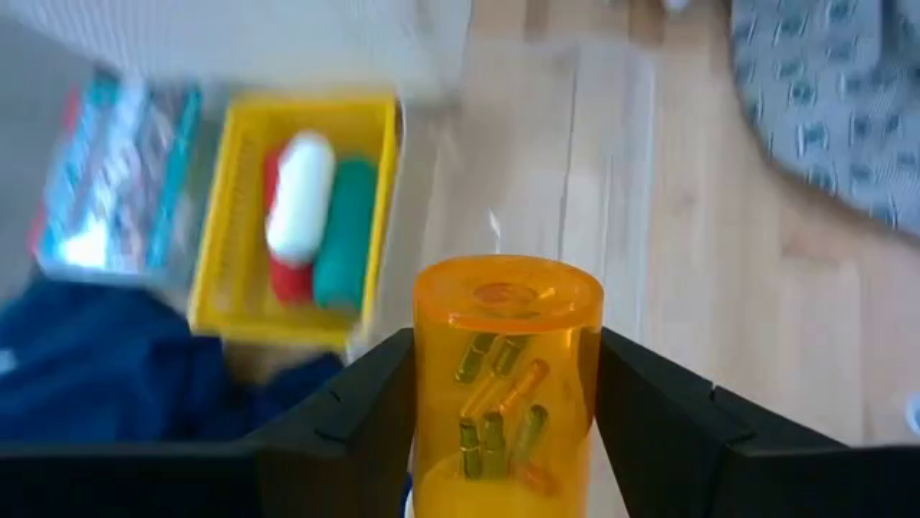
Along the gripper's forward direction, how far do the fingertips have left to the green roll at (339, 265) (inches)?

6.2 in

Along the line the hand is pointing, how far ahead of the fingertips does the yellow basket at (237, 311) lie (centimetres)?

17.8 cm

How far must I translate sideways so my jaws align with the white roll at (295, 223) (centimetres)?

10.8 cm left

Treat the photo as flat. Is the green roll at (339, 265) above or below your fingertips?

Above

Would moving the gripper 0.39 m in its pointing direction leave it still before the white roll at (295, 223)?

Nope

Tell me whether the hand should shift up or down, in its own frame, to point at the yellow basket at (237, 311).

Down

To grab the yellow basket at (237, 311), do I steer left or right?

Left

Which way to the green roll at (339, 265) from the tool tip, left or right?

Left

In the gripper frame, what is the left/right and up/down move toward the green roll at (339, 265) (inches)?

3.3 in left, then 1.5 in down

